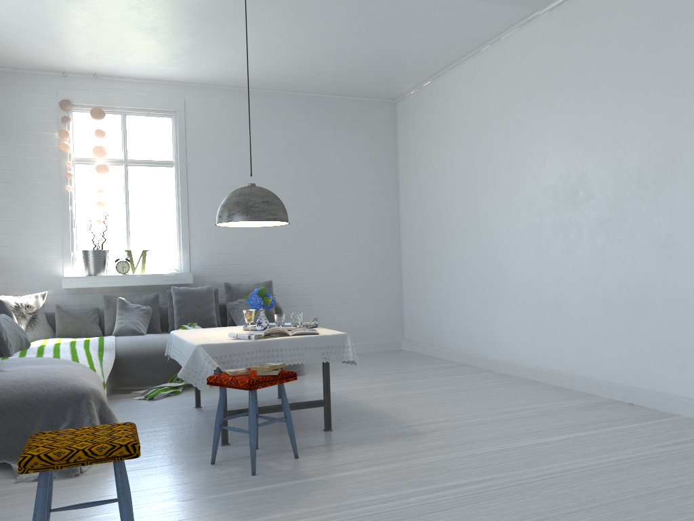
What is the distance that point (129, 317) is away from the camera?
6.80 metres

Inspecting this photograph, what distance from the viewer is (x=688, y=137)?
448 centimetres

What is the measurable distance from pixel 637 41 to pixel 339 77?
384cm

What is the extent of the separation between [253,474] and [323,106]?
20.0ft

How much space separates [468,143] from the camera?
282 inches

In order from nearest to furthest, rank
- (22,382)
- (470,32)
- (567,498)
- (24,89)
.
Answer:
(567,498) → (22,382) → (470,32) → (24,89)

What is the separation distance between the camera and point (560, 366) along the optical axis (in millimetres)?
5820

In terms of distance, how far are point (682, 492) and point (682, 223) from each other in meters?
2.26

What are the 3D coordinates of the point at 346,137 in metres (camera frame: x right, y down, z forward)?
(0.00, -1.92, 8.62)

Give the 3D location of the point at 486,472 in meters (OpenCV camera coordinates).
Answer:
(0.80, 1.16, 3.46)

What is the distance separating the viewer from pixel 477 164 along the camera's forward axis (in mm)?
7006

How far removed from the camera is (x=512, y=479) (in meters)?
3.33

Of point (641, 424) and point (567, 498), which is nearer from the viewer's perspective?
point (567, 498)

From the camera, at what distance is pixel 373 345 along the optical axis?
28.6 feet

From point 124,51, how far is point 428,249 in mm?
4410

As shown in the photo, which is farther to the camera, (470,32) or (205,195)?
(205,195)

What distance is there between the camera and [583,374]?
219 inches

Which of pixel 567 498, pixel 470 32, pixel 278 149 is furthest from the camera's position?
pixel 278 149

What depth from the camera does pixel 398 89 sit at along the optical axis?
837 cm

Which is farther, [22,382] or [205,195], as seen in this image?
[205,195]

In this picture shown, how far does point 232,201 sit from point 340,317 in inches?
163

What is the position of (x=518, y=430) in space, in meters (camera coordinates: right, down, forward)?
(1.23, 1.14, 4.31)

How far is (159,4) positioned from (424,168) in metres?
3.98
